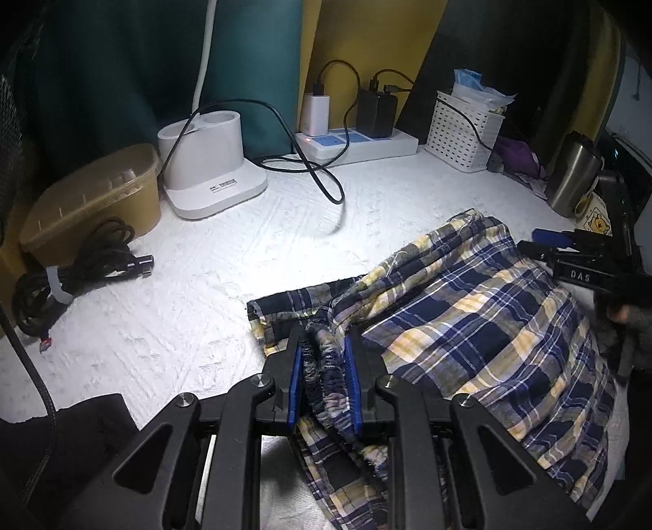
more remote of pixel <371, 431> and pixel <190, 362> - Pixel <190, 362>.
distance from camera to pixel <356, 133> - 31.5 cm.
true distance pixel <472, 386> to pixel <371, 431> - 8.7 cm.
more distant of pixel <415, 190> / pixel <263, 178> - Pixel <415, 190>.
